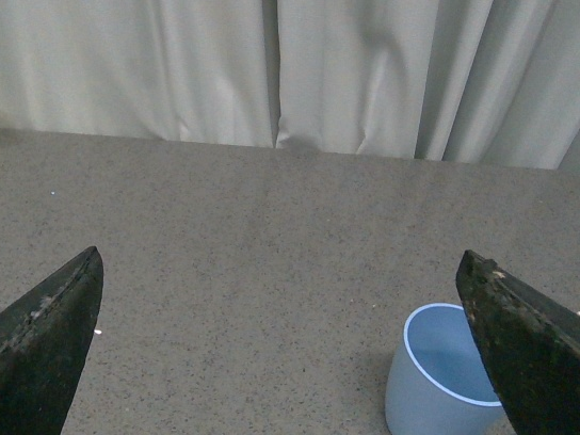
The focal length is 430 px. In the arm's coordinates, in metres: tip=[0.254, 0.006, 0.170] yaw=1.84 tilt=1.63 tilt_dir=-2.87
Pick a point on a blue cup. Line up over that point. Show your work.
Blue cup: pixel (438, 389)
Spot straight below the gripper: below the image
Error right in the image ≈ 0.116 m
Error up in the image ≈ 0.091 m
Image right, in the arm's axes = (cos(yaw), sin(yaw)) = (cos(1.84), sin(1.84)) = (-0.266, 0.964)
Image up, in the arm's axes = (-sin(yaw), cos(yaw)) = (-0.964, -0.266)
Move = error right · image right + error up · image up = 0.116 · (-0.266, 0.964) + 0.091 · (-0.964, -0.266) = (-0.119, 0.088) m
New position = tip + move = (0.254, 0.006) + (-0.119, 0.088) = (0.135, 0.094) m
Distance to move = √((-0.119)² + 0.088²) = 0.148 m
Lined up before the move (within 0.02 m)? 0.148 ≥ 0.02, so no
